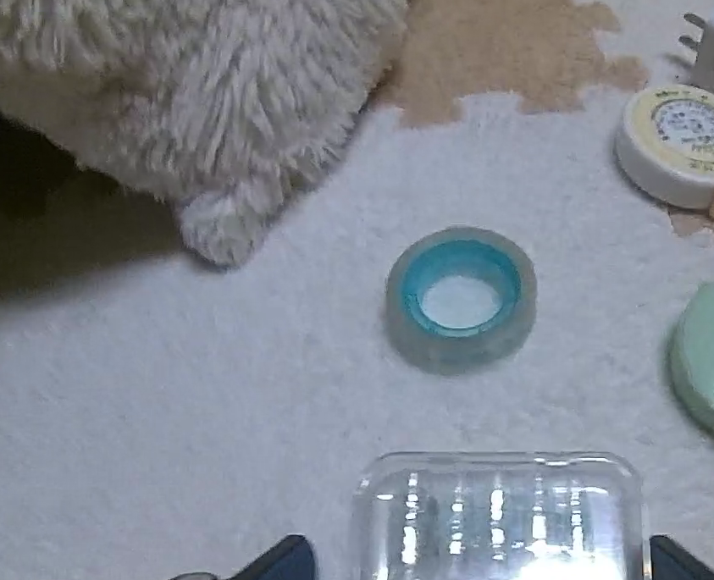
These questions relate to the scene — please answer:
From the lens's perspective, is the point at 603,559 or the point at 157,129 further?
the point at 157,129

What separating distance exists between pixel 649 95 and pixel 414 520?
16.7cm

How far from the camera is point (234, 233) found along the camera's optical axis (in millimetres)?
210

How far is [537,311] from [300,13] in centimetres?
12.4

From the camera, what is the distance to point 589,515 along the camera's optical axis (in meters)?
0.144

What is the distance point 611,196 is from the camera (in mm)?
203

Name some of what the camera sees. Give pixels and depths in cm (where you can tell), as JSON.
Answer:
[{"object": "blue core", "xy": [461, 309], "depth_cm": 18.6}, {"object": "cream round tape measure", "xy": [692, 142], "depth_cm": 19.0}, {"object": "clear plastic case", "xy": [497, 578]}]

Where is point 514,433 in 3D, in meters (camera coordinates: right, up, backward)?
(0.042, -0.039, -0.164)

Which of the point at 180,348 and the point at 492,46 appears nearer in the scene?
the point at 180,348

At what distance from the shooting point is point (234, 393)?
0.621 feet

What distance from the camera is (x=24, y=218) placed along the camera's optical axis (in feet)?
0.862

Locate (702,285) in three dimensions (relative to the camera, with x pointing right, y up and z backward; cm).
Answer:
(9.9, 0.4, -16.5)

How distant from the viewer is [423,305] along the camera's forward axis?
0.189 m

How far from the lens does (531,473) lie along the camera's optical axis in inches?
6.07

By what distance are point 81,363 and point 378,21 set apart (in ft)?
0.519

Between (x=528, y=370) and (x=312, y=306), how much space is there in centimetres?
7.0

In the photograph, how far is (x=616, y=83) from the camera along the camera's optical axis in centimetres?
23.5
